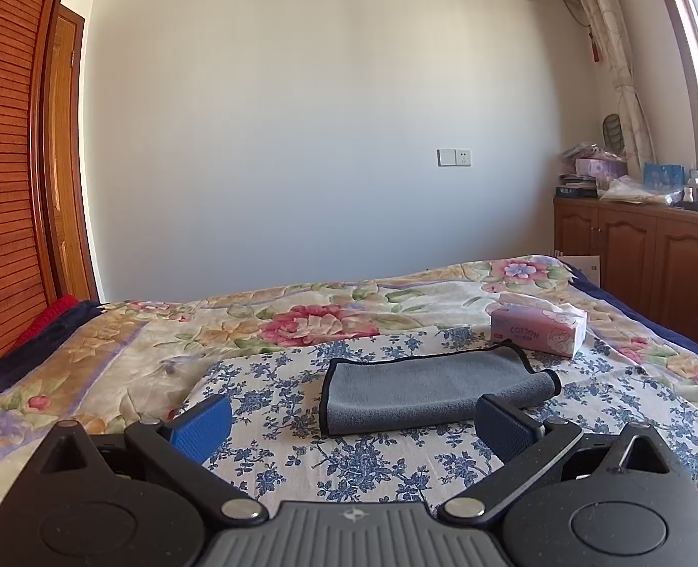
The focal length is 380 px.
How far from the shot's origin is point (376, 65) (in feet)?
5.323

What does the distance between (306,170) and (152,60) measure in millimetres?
1056

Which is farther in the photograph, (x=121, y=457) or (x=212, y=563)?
(x=121, y=457)

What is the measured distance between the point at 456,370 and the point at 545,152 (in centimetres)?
175.4

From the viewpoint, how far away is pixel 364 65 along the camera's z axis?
162.0 centimetres

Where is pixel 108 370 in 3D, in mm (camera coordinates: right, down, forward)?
(-453, 155, 591)

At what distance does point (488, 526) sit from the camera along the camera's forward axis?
0.054m

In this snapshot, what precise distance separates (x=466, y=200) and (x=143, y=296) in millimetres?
1736

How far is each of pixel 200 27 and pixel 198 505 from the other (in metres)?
2.103

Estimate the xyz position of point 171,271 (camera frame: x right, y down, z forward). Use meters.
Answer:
(-0.902, -0.070, 1.774)

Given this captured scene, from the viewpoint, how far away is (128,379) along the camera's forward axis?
1.913 feet

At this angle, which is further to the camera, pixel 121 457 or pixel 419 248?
pixel 419 248

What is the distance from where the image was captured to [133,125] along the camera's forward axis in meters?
1.577

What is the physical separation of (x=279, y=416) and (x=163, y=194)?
161.0 cm

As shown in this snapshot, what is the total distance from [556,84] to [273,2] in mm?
1561

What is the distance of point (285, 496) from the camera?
0.303 metres

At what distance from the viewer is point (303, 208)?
1.760 metres

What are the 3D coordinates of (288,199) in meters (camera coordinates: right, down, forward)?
(-0.285, -0.400, 1.746)

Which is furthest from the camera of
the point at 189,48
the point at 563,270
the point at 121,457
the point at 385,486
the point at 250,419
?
the point at 189,48

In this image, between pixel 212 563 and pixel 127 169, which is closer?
pixel 212 563

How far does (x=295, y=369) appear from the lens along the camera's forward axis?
585 millimetres

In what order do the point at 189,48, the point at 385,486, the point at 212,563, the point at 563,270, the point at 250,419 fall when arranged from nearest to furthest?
the point at 212,563 < the point at 385,486 < the point at 250,419 < the point at 563,270 < the point at 189,48

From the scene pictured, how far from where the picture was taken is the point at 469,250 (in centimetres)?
185.6
